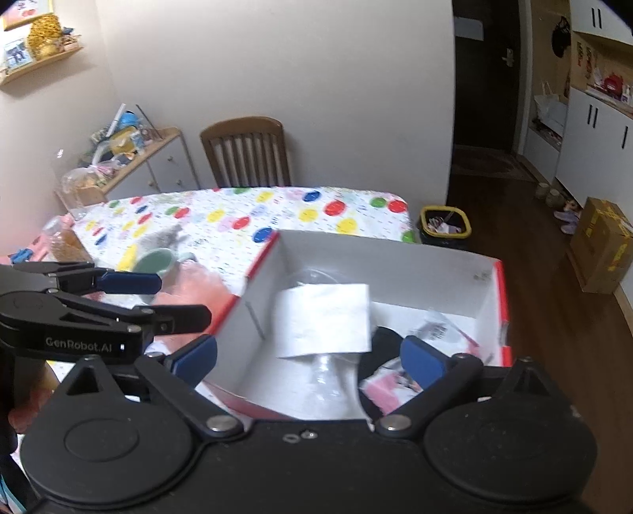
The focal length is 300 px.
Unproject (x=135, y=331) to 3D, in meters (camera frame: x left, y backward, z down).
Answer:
(0.083, -0.120, 0.029)

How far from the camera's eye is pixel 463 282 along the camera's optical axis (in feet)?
1.025

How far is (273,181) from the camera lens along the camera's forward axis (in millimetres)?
1293

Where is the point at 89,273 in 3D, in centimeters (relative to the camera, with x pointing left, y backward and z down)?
(16.6, -17.7, 0.3)

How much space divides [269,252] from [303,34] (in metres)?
1.030

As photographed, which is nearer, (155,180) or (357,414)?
(357,414)

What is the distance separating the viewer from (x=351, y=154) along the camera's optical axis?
121.1 cm

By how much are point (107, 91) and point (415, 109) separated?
1467mm

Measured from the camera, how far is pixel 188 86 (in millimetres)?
1068

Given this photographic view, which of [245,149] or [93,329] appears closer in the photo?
[93,329]

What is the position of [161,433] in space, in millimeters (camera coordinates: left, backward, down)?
(33, -52, 36)

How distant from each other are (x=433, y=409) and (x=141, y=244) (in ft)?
1.921

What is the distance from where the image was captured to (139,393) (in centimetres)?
8.1

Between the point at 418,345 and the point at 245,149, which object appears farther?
the point at 245,149

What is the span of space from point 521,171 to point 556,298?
149.3 cm

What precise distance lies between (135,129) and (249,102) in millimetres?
532

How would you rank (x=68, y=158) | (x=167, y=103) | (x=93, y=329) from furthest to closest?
(x=167, y=103), (x=68, y=158), (x=93, y=329)

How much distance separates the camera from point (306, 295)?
1.137 ft

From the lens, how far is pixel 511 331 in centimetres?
104.2

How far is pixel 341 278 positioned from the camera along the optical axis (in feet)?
1.235

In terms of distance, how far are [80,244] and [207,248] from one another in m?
0.256

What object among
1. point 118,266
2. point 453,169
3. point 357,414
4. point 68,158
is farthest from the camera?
point 453,169

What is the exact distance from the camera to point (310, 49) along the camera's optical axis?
913 mm
